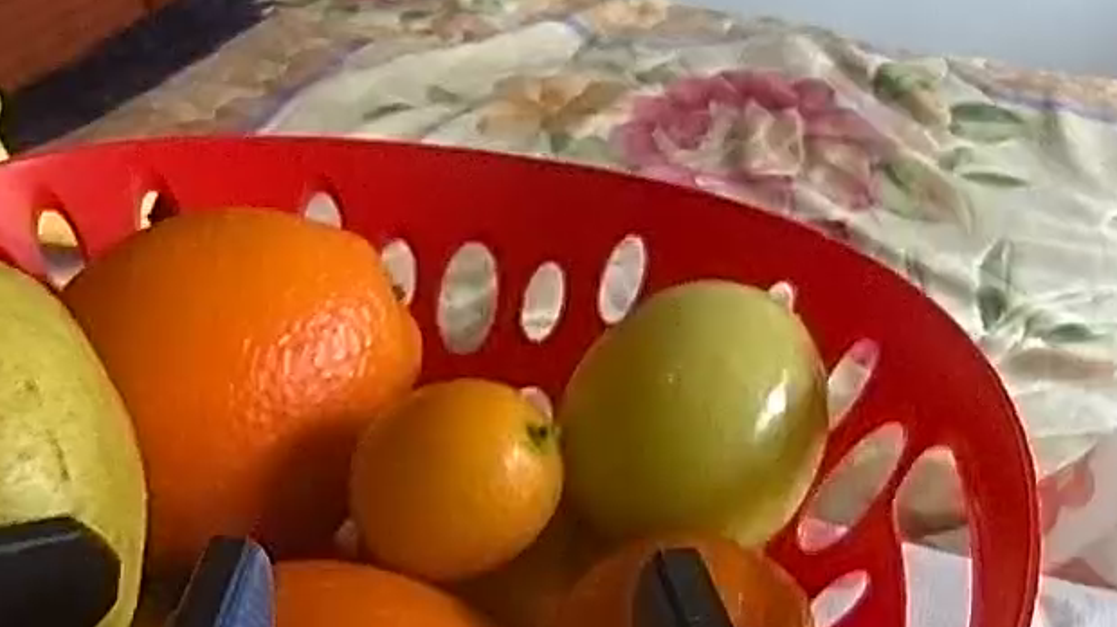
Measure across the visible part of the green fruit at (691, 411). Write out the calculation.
True size ≈ 4.8 cm
Edges: (563, 405), (827, 418)
Apparent size = √((827 − 563)² + (418 − 405)²) = 264 px
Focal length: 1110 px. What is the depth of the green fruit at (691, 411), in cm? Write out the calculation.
Depth = focal length × true size ÷ apparent size = 1110 × 4.8 ÷ 264 = 20.2 cm
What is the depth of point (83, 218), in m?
0.27
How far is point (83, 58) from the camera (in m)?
1.14
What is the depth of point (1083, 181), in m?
0.92
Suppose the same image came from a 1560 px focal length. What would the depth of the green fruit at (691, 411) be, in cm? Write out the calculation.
Depth = focal length × true size ÷ apparent size = 1560 × 4.8 ÷ 264 = 28.4 cm
